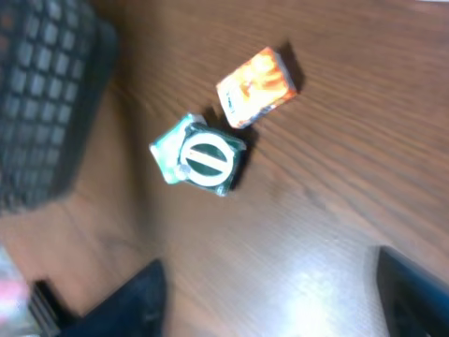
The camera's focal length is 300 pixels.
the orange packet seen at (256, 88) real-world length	3.0 in.
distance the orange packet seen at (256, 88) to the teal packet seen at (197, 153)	3.6 in.
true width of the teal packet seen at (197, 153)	2.6 in.
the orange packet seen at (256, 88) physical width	2.1 in.
